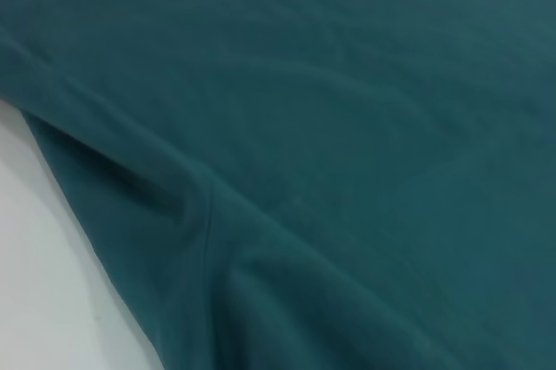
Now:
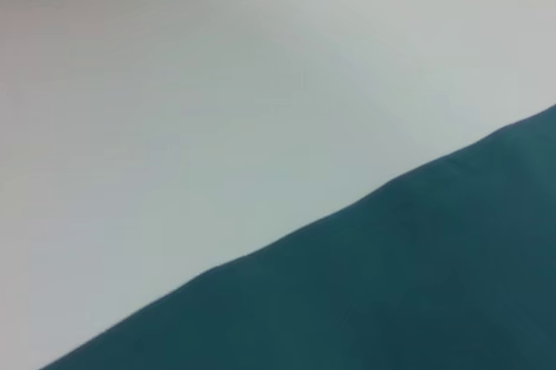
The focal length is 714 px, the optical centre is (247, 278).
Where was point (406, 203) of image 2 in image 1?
out of view
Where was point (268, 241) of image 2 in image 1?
out of view
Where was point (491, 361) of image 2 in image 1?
[235, 37]
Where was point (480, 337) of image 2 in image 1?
[228, 22]
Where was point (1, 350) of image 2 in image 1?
out of view
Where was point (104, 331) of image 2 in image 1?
out of view
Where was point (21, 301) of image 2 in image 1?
out of view
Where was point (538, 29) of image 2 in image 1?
out of view
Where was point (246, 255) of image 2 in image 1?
out of view
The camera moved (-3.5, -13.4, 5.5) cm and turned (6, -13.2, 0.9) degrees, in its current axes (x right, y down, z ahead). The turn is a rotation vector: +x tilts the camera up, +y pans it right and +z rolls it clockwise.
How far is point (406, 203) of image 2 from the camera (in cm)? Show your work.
Same point in image 1: out of view, so can't triangulate
Estimated depth ≈ 44.9 cm
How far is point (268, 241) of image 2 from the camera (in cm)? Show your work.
Same point in image 1: out of view, so can't triangulate
Estimated depth ≈ 42.8 cm
